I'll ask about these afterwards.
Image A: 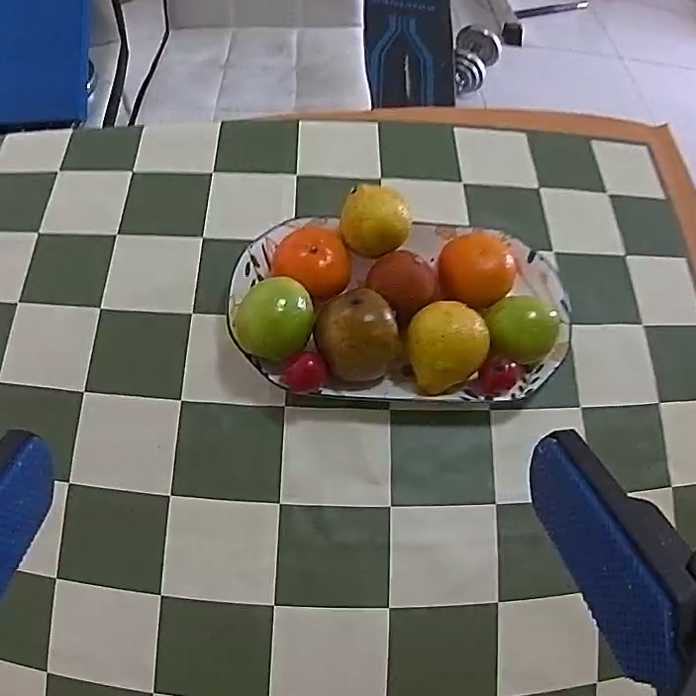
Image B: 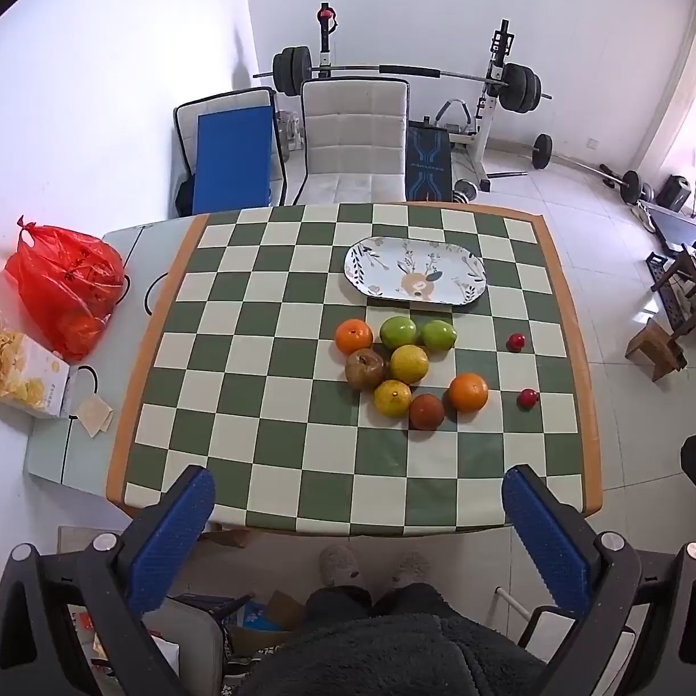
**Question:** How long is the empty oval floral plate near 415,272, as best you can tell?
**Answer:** approximately 10.9 in

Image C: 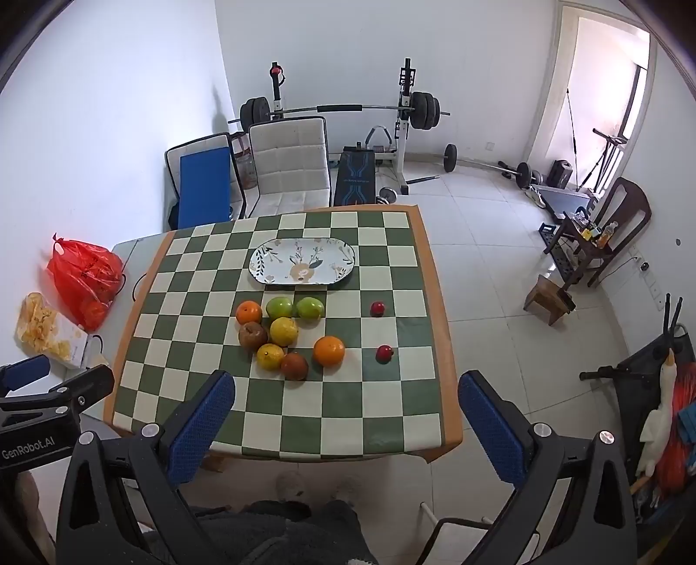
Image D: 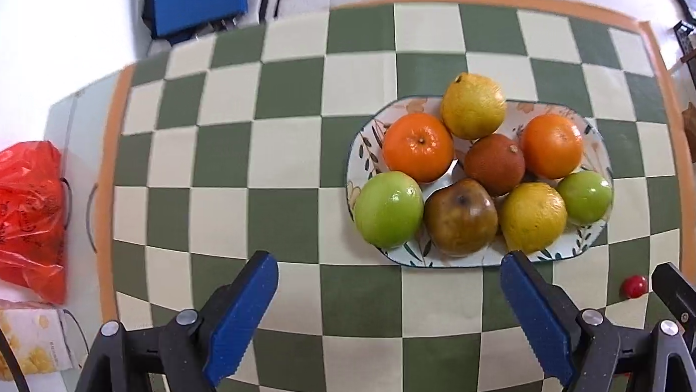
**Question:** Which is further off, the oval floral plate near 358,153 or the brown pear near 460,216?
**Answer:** the oval floral plate

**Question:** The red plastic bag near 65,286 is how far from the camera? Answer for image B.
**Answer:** approximately 20.1 in

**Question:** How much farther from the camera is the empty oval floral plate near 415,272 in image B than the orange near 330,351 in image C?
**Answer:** 5.5 in

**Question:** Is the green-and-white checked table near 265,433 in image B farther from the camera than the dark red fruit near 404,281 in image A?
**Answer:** yes

